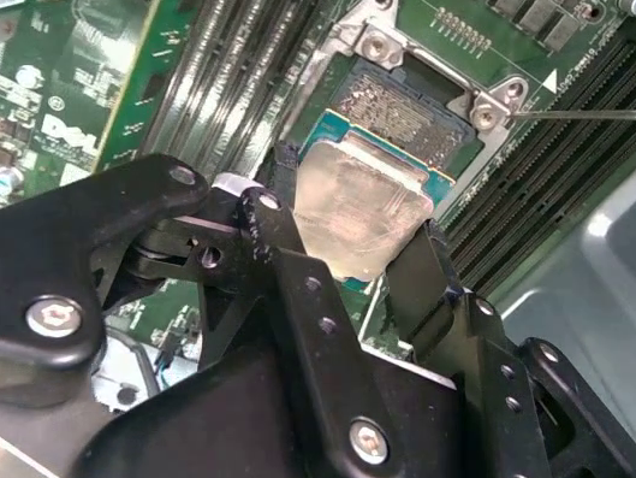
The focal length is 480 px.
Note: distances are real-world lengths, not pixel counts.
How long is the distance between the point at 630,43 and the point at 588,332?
0.331 ft

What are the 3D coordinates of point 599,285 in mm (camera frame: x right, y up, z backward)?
(107, -18, -179)

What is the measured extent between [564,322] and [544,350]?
0.286ft

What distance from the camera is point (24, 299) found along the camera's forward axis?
60 mm

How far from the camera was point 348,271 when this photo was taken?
0.158 metres

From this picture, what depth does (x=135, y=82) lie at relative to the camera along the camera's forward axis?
0.451 feet

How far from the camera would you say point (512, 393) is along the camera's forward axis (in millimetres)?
88

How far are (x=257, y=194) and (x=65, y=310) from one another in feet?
0.191

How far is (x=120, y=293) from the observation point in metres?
0.094

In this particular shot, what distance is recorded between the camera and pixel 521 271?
0.687ft

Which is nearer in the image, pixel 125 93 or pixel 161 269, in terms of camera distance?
pixel 161 269

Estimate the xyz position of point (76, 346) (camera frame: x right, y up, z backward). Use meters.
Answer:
(-0.030, -0.013, -0.059)

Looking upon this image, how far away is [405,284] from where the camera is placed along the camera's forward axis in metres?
0.144

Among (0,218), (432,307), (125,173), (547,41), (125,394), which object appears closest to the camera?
(0,218)

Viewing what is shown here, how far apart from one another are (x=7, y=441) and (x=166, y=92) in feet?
0.437

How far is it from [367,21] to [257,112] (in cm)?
4.8

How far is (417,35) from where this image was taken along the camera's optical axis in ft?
0.513

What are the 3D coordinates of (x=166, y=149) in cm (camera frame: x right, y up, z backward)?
(-5.6, 3.3, -17.7)

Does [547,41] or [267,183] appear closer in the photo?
[267,183]

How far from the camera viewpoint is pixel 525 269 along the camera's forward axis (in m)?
0.209

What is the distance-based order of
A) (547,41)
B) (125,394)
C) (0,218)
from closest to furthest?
1. (0,218)
2. (547,41)
3. (125,394)

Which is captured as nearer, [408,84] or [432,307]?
[432,307]

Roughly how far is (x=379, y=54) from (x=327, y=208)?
5.4cm
